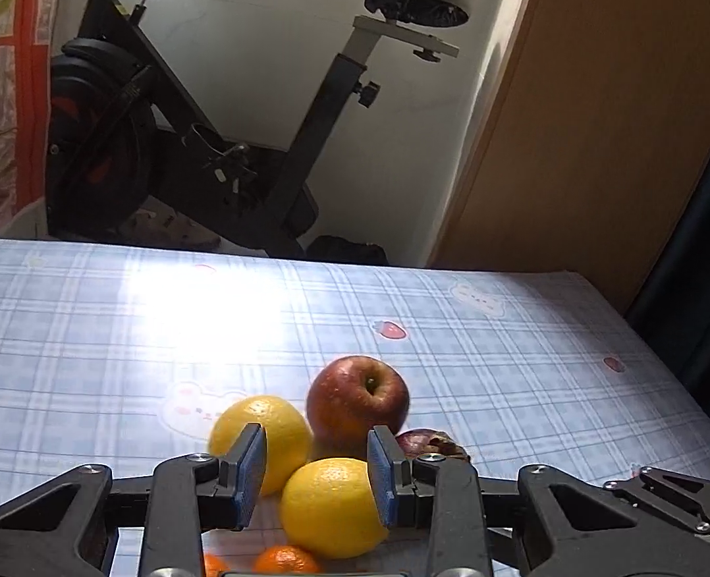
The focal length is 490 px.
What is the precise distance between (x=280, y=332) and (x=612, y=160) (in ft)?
1.613

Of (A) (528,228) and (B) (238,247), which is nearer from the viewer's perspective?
(A) (528,228)

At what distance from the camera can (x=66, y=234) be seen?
1.123 metres

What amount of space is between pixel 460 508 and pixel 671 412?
51.2 centimetres

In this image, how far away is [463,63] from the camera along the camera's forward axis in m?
1.120

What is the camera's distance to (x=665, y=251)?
626mm

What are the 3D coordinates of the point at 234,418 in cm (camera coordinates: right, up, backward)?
(-6.6, -7.1, -25.7)

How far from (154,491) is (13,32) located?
1010 mm

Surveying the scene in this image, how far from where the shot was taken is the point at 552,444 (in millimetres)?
375

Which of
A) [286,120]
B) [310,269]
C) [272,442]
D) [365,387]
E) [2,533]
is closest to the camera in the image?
[2,533]

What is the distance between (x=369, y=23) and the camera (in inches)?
32.26

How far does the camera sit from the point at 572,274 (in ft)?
2.159

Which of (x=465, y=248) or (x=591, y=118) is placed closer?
(x=591, y=118)

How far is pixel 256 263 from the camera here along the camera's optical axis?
48.2cm

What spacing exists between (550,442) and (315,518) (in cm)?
23.5

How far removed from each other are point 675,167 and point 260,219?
2.679 ft

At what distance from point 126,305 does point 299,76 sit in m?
0.985

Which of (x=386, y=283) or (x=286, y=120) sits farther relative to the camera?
(x=286, y=120)

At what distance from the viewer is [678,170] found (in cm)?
56.4

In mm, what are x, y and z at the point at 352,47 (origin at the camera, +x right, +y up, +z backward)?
(3, 458, -858)

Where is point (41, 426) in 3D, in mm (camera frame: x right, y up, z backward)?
(-201, -87, -262)

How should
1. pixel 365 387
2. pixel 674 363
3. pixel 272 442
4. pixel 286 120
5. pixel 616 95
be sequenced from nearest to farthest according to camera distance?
pixel 272 442 → pixel 365 387 → pixel 616 95 → pixel 674 363 → pixel 286 120

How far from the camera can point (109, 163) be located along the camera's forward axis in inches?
40.67
